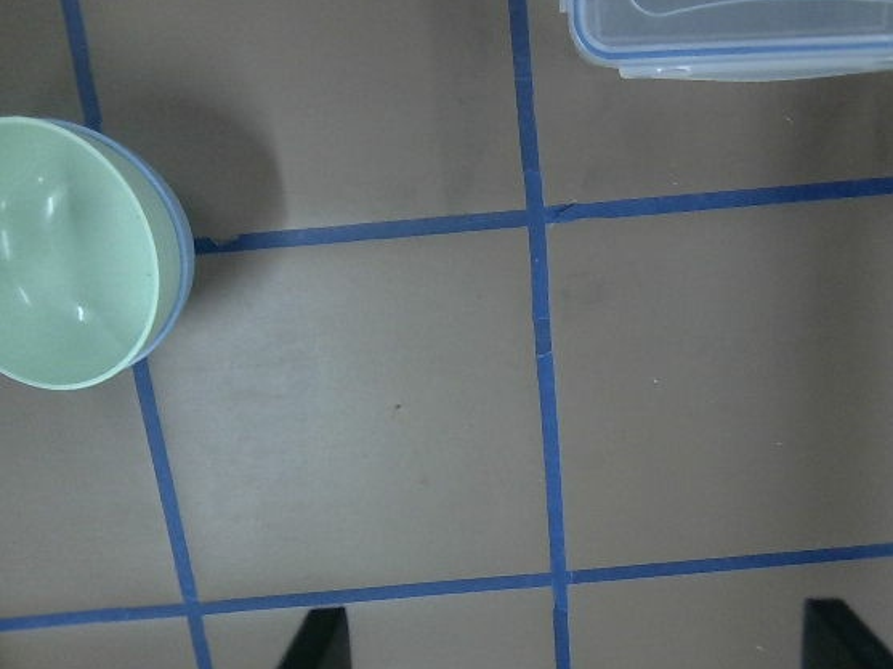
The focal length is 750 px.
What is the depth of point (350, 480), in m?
0.478
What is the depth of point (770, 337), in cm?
45.8
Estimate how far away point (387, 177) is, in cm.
43.2
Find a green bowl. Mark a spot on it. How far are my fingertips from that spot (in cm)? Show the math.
Where the fingertips would meet: pixel (571, 620), depth ~ 16.0 cm
Green bowl: pixel (93, 230), depth ~ 42.2 cm
Ahead = object depth - fingertip depth = 42.2 - 16.0 = 26.2 cm
Right of the fingertips ~ -25.1 cm
Down from the fingertips ~ -12.6 cm
Straight-line distance = sqrt(ahead**2 + right**2 + down**2) = sqrt(26.2**2 + (-25.1)**2 + (-12.6)**2) = 38.4 cm
